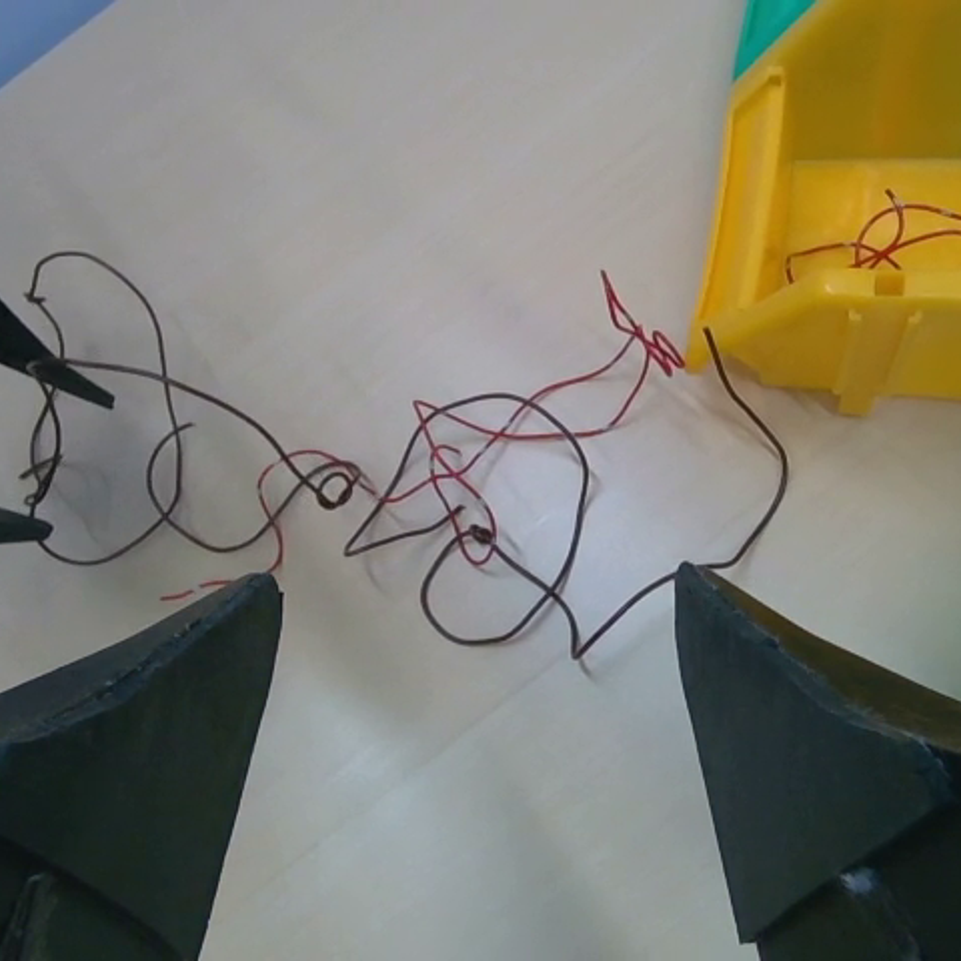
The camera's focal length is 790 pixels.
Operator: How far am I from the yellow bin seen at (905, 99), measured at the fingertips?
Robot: Around 244 mm, I'd say.
